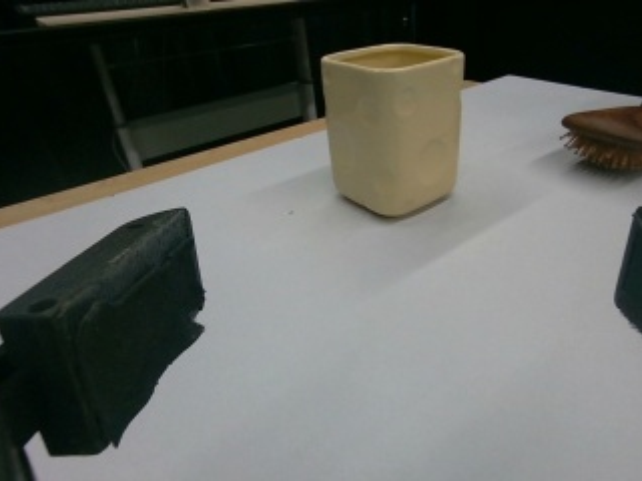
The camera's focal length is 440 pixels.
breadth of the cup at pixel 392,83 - 10 centimetres
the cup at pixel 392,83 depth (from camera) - 27 centimetres
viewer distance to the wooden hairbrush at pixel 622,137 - 35 centimetres
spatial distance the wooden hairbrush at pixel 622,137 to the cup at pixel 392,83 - 21 centimetres
